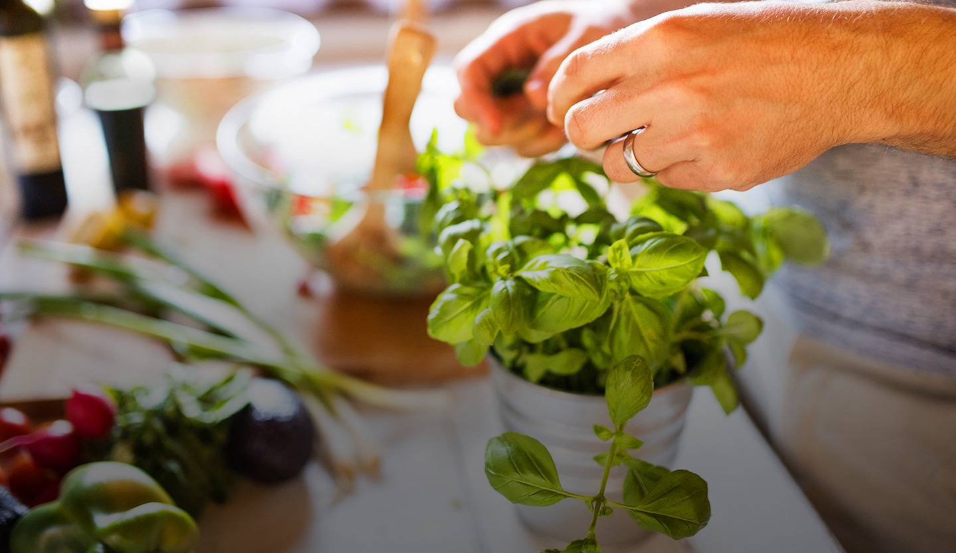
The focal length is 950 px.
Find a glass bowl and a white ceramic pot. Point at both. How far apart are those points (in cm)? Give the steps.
Glass bowl: pixel (332, 169), depth ≈ 100.5 cm
White ceramic pot: pixel (583, 445), depth ≈ 58.5 cm
Gap in the image plane ≈ 30.7 cm
Depth gap = 100.5 - 58.5 = 42.0 cm
Distance = √(gap in the image plane² + depth gap²) = √(30.7² + 42.0²) = 52.0 cm
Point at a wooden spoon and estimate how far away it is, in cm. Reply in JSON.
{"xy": [389, 164], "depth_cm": 83.7}
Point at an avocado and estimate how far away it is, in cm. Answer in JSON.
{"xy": [271, 433], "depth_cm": 70.1}
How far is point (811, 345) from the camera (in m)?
0.754
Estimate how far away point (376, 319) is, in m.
0.902
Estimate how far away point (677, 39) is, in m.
0.544
